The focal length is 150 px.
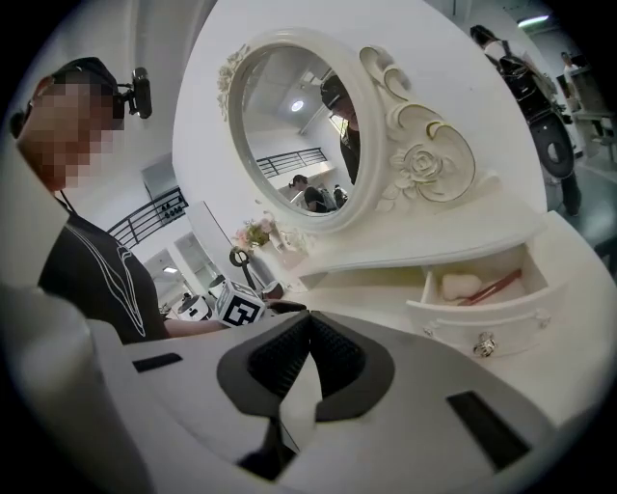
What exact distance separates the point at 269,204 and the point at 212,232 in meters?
1.373

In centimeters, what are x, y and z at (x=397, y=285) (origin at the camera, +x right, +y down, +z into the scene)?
(18.7, 9.4, 28.2)

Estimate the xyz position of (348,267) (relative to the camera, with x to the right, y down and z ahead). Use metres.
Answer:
(0.080, 0.056, 0.303)

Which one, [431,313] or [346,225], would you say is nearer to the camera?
[431,313]

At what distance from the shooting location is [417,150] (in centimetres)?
19.0

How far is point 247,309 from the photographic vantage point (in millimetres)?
232

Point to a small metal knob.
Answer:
(485, 345)

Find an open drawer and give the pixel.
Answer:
[483, 324]

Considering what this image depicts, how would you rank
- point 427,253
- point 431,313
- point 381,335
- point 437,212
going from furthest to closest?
point 437,212 → point 427,253 → point 431,313 → point 381,335

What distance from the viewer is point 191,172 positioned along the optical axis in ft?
4.279

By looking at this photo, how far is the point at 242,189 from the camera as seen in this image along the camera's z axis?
0.685 metres

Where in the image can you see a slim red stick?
(495, 287)

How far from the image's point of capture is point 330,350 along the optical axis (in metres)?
0.080

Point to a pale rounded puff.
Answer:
(461,287)

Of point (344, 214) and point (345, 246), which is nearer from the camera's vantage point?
point (344, 214)

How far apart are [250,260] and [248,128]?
1.132m

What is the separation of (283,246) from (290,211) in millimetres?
151

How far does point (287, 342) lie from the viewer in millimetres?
78

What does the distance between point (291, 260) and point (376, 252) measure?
1.254 ft

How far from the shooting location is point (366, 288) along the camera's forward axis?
339mm

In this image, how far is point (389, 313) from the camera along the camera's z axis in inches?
9.19
